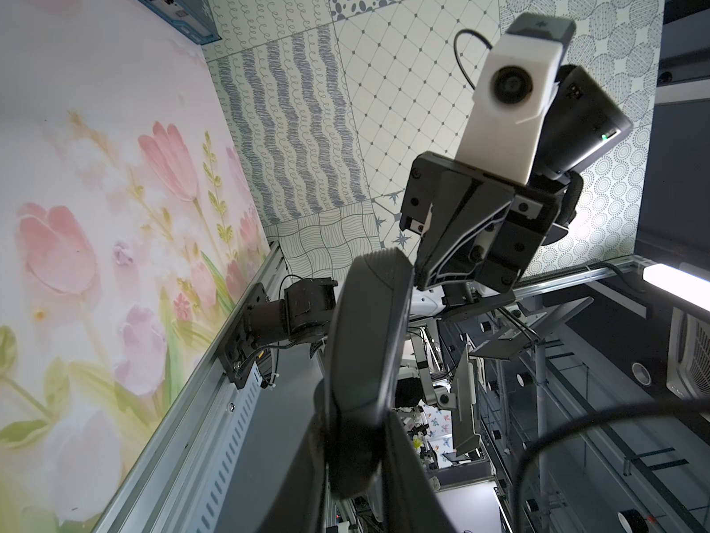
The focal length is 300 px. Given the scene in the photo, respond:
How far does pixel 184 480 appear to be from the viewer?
0.988 feet

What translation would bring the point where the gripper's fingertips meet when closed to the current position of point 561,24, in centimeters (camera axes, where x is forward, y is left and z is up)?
(5.4, -10.6, 16.4)

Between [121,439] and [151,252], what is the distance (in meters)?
0.17

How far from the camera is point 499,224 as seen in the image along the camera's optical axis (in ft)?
0.66

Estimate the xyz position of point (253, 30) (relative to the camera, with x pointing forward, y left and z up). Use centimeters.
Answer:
(62.4, 21.6, 46.9)

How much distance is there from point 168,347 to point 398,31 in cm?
69.5

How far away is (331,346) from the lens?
0.09m

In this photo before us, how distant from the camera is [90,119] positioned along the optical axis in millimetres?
279

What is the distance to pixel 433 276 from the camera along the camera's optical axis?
6.89 inches

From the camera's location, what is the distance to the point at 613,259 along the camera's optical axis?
2.728ft

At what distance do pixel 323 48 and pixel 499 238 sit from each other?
24.38 inches

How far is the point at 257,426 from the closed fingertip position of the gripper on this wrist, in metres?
0.43

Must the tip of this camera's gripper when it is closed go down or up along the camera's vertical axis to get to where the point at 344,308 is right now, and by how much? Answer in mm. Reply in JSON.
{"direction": "up", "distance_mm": 35}

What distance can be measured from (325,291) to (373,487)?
407mm

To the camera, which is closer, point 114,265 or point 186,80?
point 114,265

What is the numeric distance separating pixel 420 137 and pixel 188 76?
0.48m

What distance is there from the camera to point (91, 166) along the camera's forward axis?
270 millimetres

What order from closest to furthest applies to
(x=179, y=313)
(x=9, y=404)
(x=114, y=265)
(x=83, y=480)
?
(x=9, y=404) → (x=83, y=480) → (x=114, y=265) → (x=179, y=313)

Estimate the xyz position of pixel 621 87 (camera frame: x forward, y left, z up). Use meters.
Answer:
(0.675, -0.612, 0.385)

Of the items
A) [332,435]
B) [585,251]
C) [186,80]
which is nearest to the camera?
[332,435]

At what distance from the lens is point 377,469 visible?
0.232ft

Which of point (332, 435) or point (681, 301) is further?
point (681, 301)

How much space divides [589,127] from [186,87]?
0.55m

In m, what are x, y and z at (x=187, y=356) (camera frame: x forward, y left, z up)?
(0.345, 0.193, -0.096)

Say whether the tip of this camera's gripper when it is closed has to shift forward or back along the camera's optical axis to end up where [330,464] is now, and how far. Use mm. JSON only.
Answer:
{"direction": "back", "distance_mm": 22}

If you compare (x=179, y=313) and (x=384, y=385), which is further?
(x=179, y=313)

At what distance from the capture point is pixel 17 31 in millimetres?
228
